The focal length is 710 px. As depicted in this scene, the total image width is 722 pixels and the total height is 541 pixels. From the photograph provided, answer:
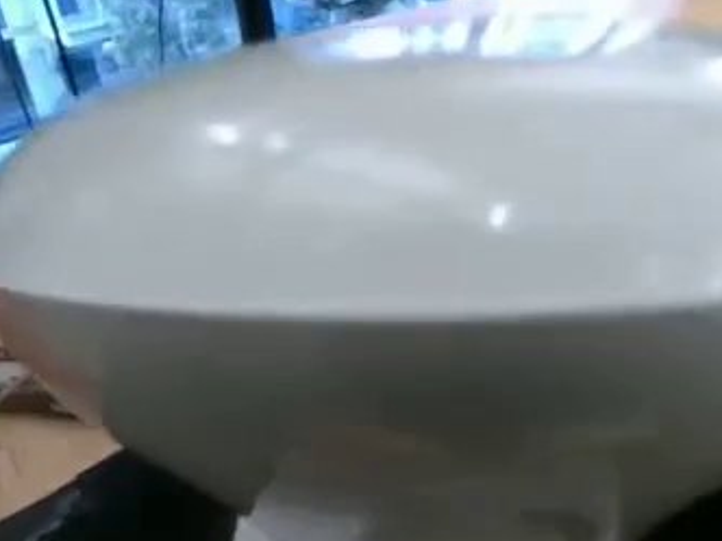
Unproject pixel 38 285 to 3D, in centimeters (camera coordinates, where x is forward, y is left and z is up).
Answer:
(6.5, 3.0, -0.1)

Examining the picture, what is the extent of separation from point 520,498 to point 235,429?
26mm

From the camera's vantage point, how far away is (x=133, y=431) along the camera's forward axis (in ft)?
0.215

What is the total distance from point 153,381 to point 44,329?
0.012 metres

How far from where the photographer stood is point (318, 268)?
62 millimetres

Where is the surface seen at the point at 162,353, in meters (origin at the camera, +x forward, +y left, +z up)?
(0.060, 0.017, -0.007)

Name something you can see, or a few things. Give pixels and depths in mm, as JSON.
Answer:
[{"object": "dome", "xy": [412, 537], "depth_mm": 69}]

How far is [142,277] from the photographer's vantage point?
0.063 m

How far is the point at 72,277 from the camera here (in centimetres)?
6.5

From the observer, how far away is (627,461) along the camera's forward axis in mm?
61

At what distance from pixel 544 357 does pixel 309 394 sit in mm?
19

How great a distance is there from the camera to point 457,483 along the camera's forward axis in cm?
6.1

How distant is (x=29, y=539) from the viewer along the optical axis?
61 mm

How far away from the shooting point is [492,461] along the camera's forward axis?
60 mm
